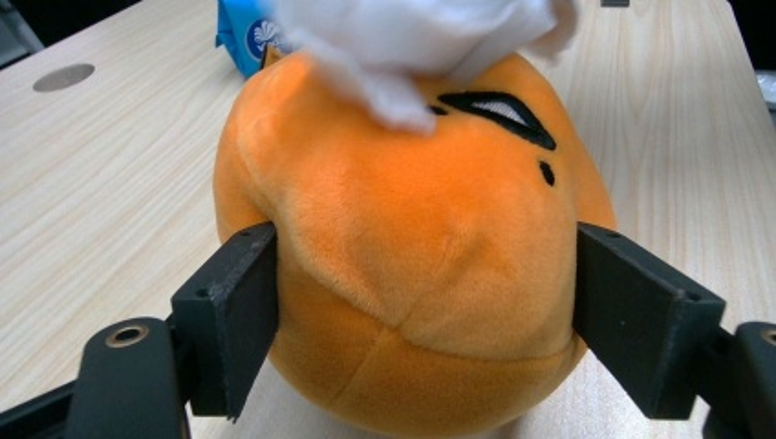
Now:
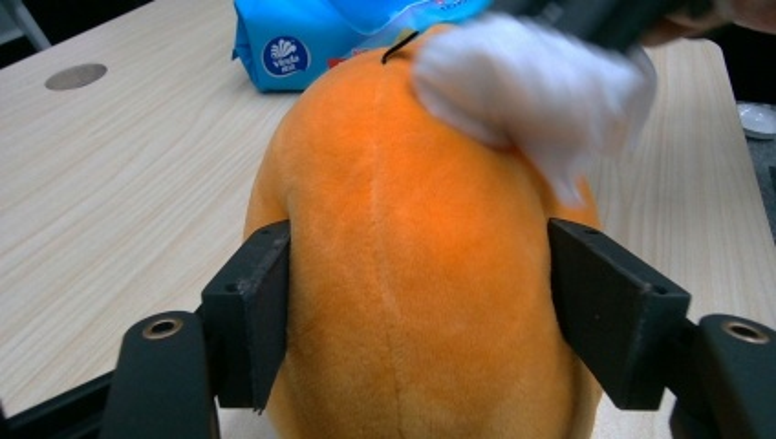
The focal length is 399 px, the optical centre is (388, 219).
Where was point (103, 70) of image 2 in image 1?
[91, 69]
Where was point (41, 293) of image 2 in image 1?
[23, 290]
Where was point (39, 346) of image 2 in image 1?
[20, 343]
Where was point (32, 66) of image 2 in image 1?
[22, 70]
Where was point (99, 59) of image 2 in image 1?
[88, 59]
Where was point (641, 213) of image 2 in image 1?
[650, 175]
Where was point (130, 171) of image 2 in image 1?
[116, 164]
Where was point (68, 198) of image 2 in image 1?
[53, 195]
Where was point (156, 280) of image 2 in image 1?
[140, 271]
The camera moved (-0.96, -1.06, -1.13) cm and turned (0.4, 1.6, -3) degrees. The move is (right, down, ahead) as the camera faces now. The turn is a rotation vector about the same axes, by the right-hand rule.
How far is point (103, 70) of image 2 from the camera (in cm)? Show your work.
Match in image 1: (91, 69)
Lens distortion: small
Without the rotation = (91, 69) rotated by (-0.4, -1.6, 3) degrees = (83, 53)
Shift in x = 83 − 103 = -20 px
Pixels from centre = 83 − 388 = -305 px
Depth = (focal length × move right − pixels from centre × move ahead) ÷ shift = (399 × (-0.96) − (-305) × (-1.13)) ÷ (-20) = (-383.04 − 344.65) ÷ (-20) = -727.69 ÷ (-20) = 36.4 cm
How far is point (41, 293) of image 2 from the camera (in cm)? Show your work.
Match in image 1: (23, 290)
Lens distortion: small
Without the rotation = (23, 290) rotated by (-0.4, -1.6, 3) degrees = (-2, 275)
Shift in x = -2 − 41 = -43 px
Pixels from centre = -2 − 388 = -390 px
Depth = (focal length × move right − pixels from centre × move ahead) ÷ shift = (399 × (-0.96) − (-390) × (-1.13)) ÷ (-43) = (-383.04 − 440.7) ÷ (-43) = -823.74 ÷ (-43) = 19.2 cm
